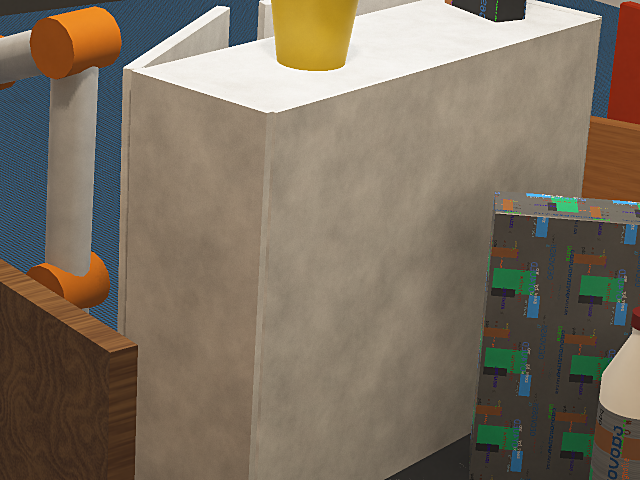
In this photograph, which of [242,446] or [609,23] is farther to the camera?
[609,23]

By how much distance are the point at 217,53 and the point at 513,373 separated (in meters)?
0.42

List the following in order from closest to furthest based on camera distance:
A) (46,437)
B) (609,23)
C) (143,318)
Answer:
(46,437) → (143,318) → (609,23)

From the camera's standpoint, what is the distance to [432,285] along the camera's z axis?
179.0cm

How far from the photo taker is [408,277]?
5.755 feet

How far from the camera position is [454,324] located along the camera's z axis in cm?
184.1

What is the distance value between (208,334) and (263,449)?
114 mm

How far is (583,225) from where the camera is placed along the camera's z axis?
1.73 meters

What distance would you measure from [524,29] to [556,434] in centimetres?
39.8

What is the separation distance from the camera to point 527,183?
1875 mm

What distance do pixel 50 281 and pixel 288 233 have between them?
0.30 m

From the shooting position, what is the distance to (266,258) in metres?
1.58

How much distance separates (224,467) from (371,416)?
17.3 cm

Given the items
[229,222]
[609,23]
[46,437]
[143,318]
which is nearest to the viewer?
[46,437]

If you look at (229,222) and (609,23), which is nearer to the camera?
(229,222)

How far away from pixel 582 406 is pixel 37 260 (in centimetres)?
296.3

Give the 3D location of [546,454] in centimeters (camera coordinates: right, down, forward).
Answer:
(22.0, 20.9, 181.3)

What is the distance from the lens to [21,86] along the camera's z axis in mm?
5952

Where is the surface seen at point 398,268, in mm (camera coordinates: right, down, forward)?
(73, 27, 1737)

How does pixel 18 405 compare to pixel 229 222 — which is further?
pixel 229 222

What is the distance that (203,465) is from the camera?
66.37 inches

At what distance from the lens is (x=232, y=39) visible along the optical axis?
21.761 ft

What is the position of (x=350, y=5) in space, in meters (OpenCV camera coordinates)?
(0.027, -0.206, 1.641)
